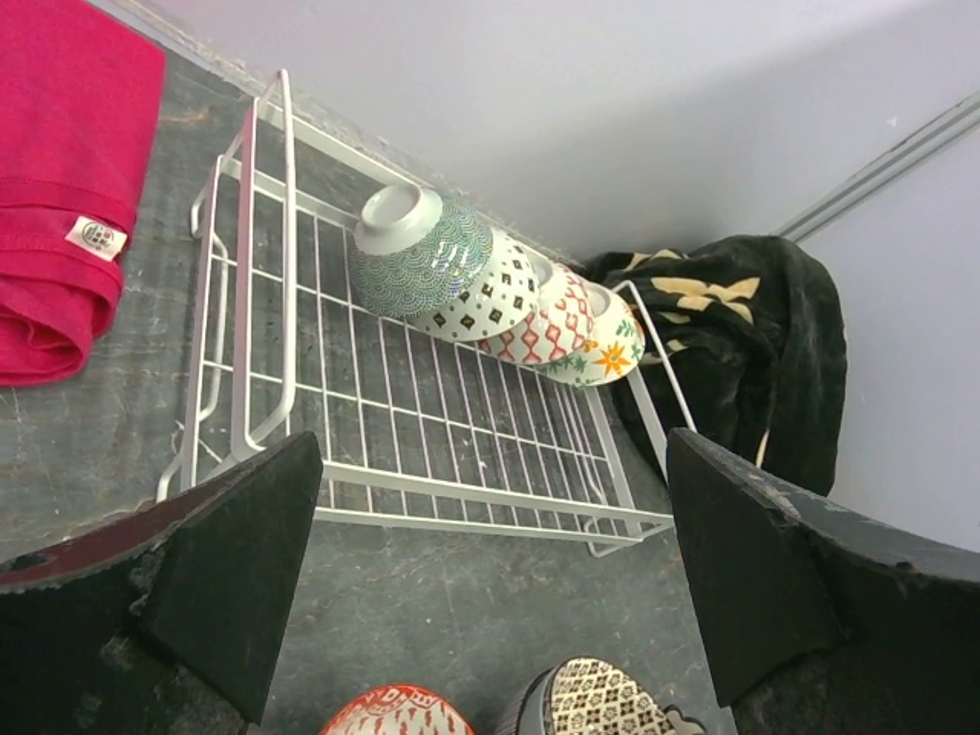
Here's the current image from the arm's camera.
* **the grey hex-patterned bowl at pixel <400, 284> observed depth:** 0.424 m
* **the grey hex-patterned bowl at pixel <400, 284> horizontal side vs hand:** left
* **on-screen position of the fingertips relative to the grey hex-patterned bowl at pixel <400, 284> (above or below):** below
